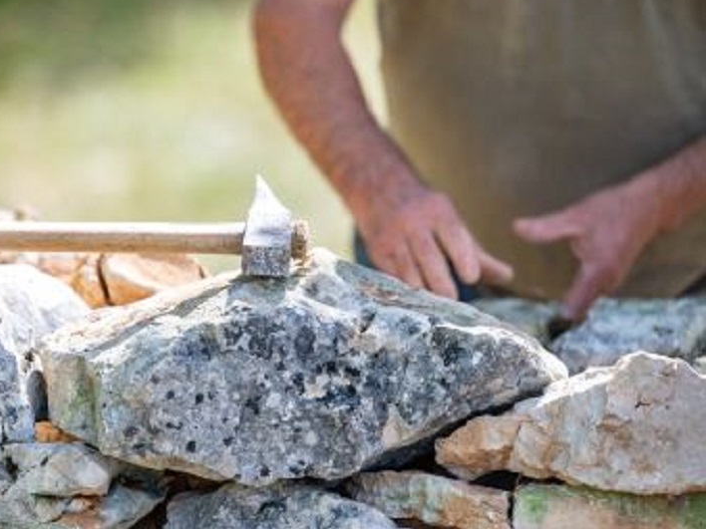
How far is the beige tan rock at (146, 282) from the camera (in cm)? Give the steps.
Endpoints: (100, 276), (206, 276)
True span ≈ 14.5 cm
Span in the image = 206 − 100 = 106 px
Focal length ≈ 3960 px
Distance from the camera = focal length × true span / span in the image = 3960 × 14.5 / 106 = 541.7 cm
